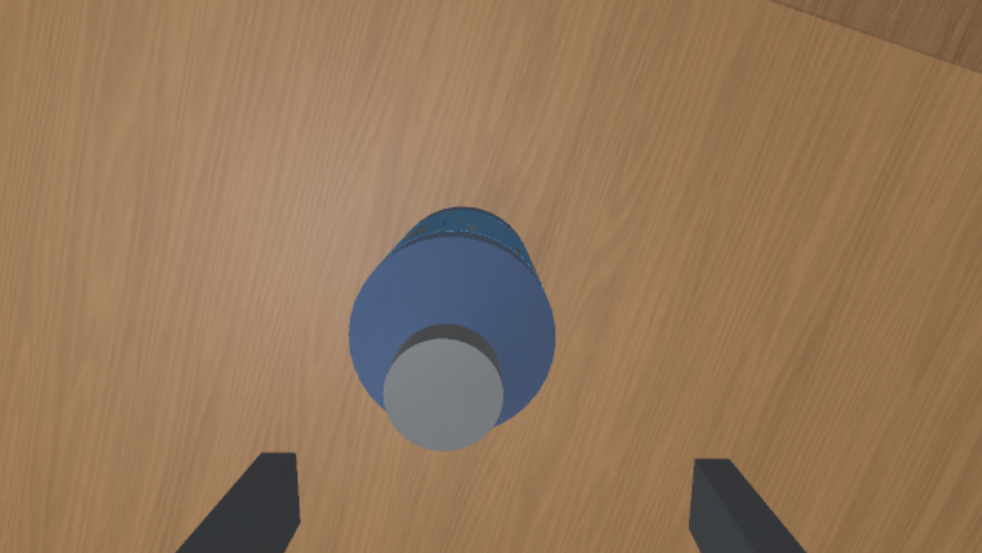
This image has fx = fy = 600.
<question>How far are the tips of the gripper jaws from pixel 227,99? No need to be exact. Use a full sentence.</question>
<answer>From the end effector fingertips to pixel 227,99 it is 24 centimeters.</answer>
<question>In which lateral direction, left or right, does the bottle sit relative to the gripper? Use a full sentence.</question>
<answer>Aligning the TCP with the bottle requires a shift to the left.</answer>
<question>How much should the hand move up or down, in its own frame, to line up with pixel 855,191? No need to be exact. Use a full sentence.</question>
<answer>Measured in the wrist cam image, pixel 855,191's vertical distance from the end effector's aim line is 5 centimeters up.</answer>
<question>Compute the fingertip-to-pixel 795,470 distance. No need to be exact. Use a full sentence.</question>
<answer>The separation between the fingertips and pixel 795,470 measures 27 centimeters.</answer>
